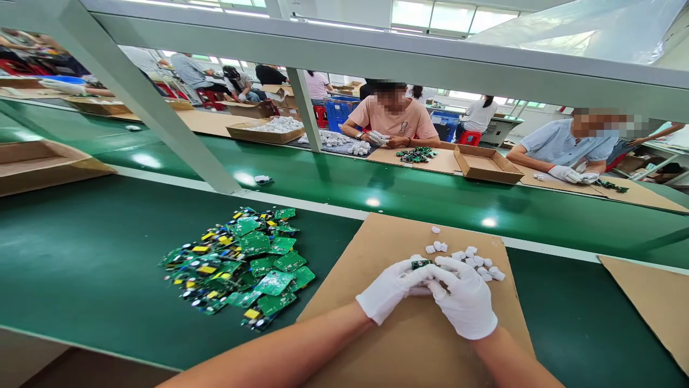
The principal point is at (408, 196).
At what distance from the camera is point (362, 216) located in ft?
1.551

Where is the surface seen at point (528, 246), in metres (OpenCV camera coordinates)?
(0.324, 0.181, 0.454)

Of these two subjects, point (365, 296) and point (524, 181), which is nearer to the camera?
point (365, 296)

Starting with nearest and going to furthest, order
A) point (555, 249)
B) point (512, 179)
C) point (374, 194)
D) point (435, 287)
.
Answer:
point (435, 287) < point (555, 249) < point (512, 179) < point (374, 194)

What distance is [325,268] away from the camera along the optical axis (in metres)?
0.345

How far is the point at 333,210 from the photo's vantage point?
476mm

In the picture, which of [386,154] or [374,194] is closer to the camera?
[386,154]

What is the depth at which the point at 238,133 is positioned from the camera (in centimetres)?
83.4

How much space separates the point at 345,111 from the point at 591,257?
3.504 metres

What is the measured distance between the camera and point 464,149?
1.035m

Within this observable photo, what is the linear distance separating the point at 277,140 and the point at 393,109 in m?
0.624

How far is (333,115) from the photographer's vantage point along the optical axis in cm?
301.2

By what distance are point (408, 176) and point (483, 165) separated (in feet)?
1.550

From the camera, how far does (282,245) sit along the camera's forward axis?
34.7cm

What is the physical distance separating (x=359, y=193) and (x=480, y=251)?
779 mm

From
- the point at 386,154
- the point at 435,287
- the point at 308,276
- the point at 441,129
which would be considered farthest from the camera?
the point at 441,129

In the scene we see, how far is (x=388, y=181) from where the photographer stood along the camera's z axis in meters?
0.885

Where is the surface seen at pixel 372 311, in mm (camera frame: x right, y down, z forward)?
(-48, 201, 221)

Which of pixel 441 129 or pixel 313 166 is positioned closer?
pixel 313 166

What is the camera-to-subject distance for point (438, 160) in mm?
897

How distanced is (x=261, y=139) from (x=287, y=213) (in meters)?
0.720

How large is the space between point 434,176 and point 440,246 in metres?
0.497

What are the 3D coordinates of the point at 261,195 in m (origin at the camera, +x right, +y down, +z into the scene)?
(-0.447, -0.002, 0.508)
